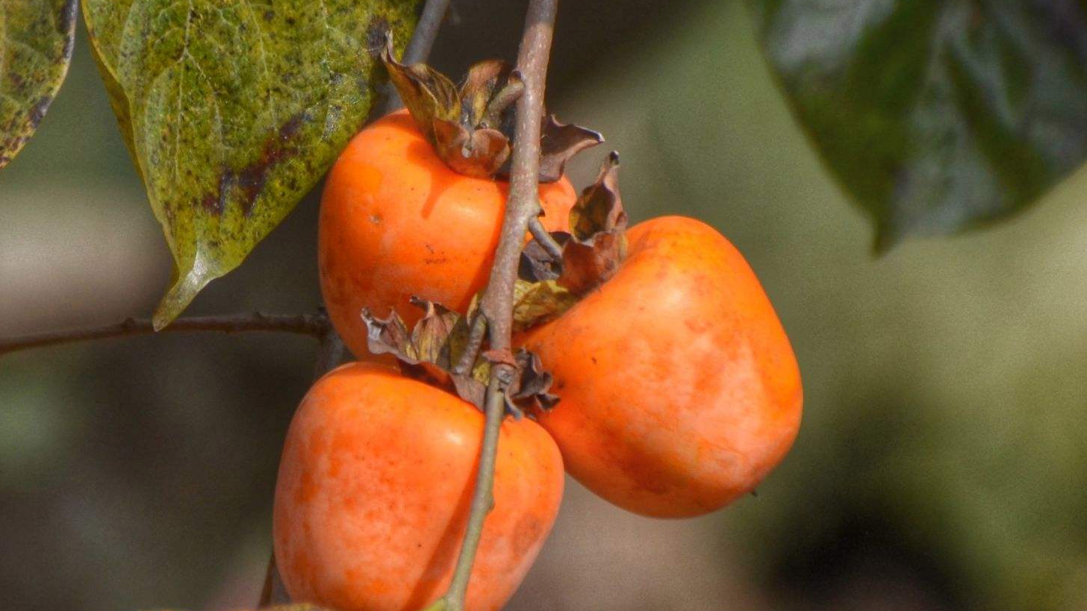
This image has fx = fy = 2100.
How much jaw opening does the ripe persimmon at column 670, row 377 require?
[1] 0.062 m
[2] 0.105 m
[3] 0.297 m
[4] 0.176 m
1
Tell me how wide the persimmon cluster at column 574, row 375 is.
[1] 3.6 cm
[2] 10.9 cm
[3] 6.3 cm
2
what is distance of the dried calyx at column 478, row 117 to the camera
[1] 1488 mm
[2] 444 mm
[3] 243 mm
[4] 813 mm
2
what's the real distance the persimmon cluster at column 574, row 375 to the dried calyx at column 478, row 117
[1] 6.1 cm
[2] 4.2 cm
1
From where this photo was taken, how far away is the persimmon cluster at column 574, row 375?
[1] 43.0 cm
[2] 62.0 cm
1
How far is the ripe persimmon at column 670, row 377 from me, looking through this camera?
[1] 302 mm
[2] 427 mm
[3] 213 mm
2
